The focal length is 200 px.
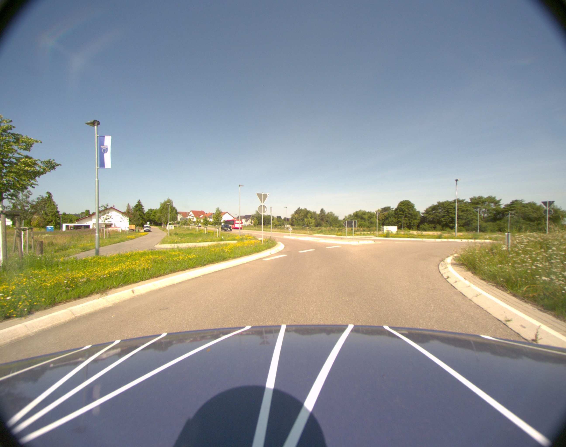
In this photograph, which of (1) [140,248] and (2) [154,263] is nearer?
(2) [154,263]

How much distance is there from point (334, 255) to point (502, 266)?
5.98 m

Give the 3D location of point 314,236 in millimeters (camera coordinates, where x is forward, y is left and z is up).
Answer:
(27756, -4308, -1474)

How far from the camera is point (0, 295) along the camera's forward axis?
3926mm

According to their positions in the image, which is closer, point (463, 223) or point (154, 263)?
point (154, 263)

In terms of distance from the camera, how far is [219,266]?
24.6 feet

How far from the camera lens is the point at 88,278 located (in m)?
5.39

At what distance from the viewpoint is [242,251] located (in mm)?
9838

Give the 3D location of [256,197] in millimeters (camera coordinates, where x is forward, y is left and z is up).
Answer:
(12654, 1729, 1780)

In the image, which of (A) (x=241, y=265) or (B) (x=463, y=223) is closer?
(A) (x=241, y=265)

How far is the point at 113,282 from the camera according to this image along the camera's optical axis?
4.74 m

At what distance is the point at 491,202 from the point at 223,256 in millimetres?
101305

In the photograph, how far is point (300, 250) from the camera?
12.9 meters

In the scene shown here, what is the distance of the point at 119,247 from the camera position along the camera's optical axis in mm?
16639

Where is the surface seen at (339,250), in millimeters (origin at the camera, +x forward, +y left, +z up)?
(12278, -3394, -1544)

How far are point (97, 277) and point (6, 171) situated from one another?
4083mm

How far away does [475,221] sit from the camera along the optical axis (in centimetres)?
6688

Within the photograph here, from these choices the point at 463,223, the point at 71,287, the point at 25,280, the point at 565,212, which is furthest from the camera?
the point at 463,223

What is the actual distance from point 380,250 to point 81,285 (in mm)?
12707

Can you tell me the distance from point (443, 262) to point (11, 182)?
13113 millimetres

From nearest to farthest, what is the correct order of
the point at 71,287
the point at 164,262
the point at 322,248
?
1. the point at 71,287
2. the point at 164,262
3. the point at 322,248

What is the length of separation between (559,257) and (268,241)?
11.6 meters

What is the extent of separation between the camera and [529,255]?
5.34 metres
